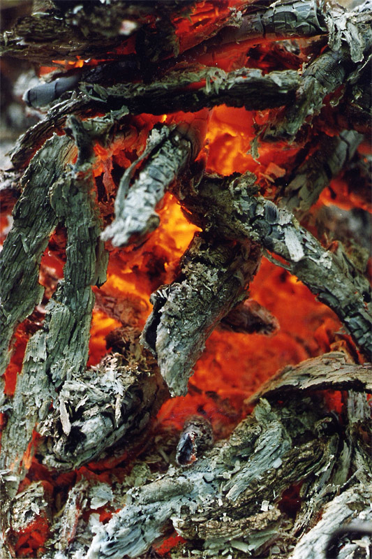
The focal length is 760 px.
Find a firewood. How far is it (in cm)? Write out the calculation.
Position in the image: (166, 98)
Opposite edges: (17, 142), (296, 75)
Size in the image = √((296 − 17)² + (142 − 75)²) = 287 px
True size ≈ 32.9 cm
Distance = focal length × true size ÷ size in the image = 760 × 32.9 ÷ 287 = 87.1 cm
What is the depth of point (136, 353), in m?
1.00
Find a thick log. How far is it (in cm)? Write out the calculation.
Position in the image: (196, 305)
Opposite edges: (160, 369), (232, 243)
Size in the image = √((232 − 160)² + (369 − 243)²) = 145 px
True size ≈ 17.6 cm
Distance = focal length × true size ÷ size in the image = 760 × 17.6 ÷ 145 = 92.2 cm
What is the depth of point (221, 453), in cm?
93.8
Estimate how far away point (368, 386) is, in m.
0.92
